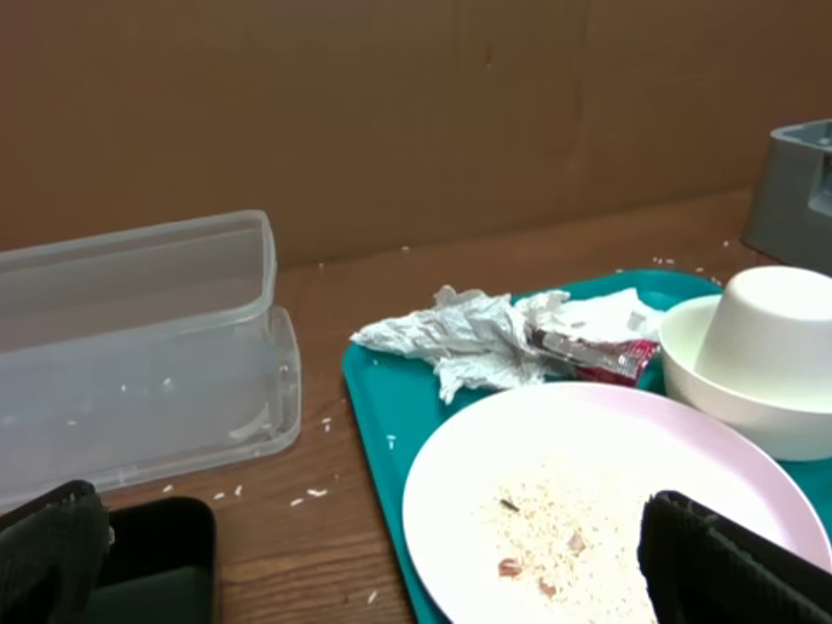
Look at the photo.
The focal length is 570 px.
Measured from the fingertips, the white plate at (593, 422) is 26.7cm away.
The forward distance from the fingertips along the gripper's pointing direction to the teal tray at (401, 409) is 24.0cm.
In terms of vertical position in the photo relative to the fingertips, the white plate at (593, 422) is further up.
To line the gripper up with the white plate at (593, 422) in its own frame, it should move 12.8cm right and 12.8cm down.
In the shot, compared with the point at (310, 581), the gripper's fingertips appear higher.
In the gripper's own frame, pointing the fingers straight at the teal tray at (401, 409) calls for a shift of 1.8cm right and 15.2cm down.
